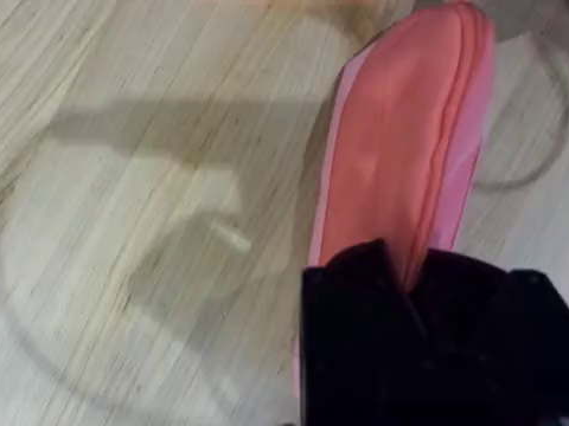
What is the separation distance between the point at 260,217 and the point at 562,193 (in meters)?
0.201

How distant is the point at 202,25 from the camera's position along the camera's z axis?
0.247m

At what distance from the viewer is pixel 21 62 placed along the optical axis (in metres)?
0.235

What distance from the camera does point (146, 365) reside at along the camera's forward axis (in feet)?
0.826

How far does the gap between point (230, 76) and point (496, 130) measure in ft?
0.557

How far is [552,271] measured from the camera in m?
0.285

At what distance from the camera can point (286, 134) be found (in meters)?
0.256

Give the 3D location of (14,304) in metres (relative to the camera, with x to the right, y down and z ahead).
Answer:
(-0.149, 0.051, 0.241)

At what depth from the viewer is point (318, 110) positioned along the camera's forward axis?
25.8cm

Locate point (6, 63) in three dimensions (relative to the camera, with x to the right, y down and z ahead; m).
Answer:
(-0.148, -0.080, 0.234)

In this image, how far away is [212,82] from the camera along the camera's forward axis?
0.817ft

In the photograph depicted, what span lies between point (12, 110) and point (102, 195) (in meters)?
0.064

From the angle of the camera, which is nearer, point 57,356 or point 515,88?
point 57,356

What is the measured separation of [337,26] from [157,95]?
113 mm

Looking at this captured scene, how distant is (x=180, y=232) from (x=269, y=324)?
7.7cm

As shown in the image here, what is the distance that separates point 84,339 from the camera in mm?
246

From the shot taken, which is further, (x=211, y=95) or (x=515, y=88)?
(x=515, y=88)

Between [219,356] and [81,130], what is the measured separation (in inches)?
5.96

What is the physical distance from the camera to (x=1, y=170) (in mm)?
236

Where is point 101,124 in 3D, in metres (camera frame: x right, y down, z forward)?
(-0.101, -0.049, 0.242)

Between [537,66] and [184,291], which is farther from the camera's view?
[537,66]
